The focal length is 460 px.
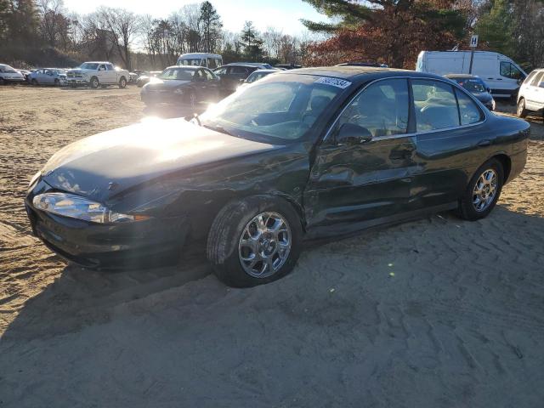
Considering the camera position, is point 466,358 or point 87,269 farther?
point 87,269

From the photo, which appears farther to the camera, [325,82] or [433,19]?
[433,19]

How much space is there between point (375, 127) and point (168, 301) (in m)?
2.23

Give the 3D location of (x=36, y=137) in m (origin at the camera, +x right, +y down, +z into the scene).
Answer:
(-4.90, -1.39, 9.53)

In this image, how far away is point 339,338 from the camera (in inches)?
114

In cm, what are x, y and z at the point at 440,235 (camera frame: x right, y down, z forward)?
(174, 32, 471)

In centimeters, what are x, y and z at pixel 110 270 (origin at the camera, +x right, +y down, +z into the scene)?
(-107, 44, 303)

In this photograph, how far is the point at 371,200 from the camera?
3.99m

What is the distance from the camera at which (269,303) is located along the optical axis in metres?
3.25

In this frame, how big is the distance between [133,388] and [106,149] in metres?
1.90

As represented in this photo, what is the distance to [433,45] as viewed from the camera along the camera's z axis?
1096 inches

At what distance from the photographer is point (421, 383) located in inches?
99.4

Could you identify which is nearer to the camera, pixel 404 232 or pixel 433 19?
pixel 404 232

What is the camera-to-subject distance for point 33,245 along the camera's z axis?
4.05 meters

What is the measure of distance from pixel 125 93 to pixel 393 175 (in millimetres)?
23897

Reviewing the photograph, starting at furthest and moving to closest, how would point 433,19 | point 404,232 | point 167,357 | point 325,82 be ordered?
point 433,19
point 404,232
point 325,82
point 167,357

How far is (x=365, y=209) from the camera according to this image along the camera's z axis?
396 centimetres

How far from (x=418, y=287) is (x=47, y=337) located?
8.69ft

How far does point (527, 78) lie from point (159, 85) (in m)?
12.5

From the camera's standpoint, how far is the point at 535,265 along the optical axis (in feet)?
13.4

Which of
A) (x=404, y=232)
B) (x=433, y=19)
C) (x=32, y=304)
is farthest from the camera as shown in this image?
(x=433, y=19)

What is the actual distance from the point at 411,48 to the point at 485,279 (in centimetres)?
2687

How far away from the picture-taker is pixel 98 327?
2891mm
